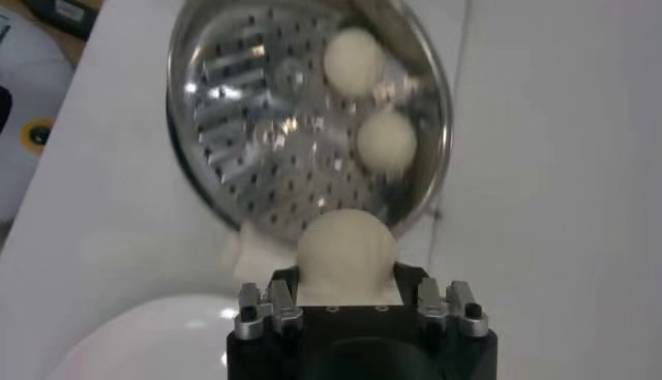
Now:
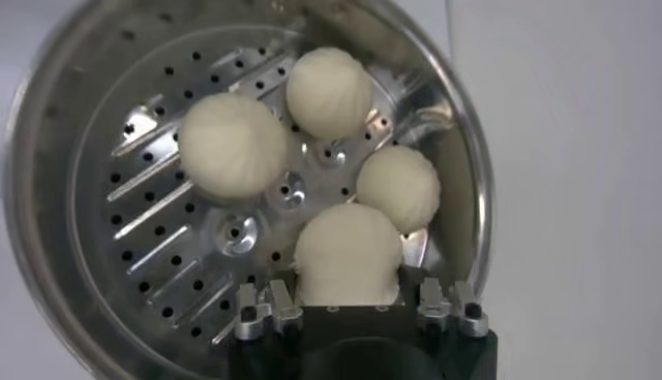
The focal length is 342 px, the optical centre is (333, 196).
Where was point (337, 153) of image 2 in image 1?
[350, 106]
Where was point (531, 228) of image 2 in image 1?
[485, 212]
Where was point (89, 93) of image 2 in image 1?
[203, 20]
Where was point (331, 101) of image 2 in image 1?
[355, 65]
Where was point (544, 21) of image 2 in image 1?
[531, 55]
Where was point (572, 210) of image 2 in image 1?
[518, 201]
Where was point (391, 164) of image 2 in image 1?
[386, 119]
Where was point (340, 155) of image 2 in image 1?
[352, 108]
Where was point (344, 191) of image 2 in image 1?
[349, 132]
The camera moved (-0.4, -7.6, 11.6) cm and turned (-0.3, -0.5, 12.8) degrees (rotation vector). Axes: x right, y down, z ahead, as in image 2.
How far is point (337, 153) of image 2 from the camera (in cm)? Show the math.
In image 1: (350, 106)
Lens distortion: small
Corrected for the turn = (350, 106) rotated by (0.3, 0.5, -12.8) degrees = (332, 102)
Shift in y = 102 - 153 = -51 px
Pixels from centre = 102 - 196 = -94 px
Depth = (focal length * move down - pixels from centre * move ahead) / shift = (342 * (-7.6) - (-94) * 11.6) / (-51) = (-2599.2 - (-1090.4)) / (-51) = -1508.8 / (-51) = 29.6 cm
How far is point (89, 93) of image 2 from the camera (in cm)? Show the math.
In image 1: (203, 20)
Lens distortion: small
Corrected for the turn = (203, 20) rotated by (0.3, 0.5, -12.8) degrees = (170, 51)
Shift in x = 170 - 89 = 81 px
Pixels from centre = 170 - 333 = -163 px
Depth = (focal length * move right - pixels from centre * move ahead) / shift = (342 * (-0.4) - (-163) * 11.6) / 81 = (-136.8 - (-1890.8)) / 81 = 1754 / 81 = 21.7 cm
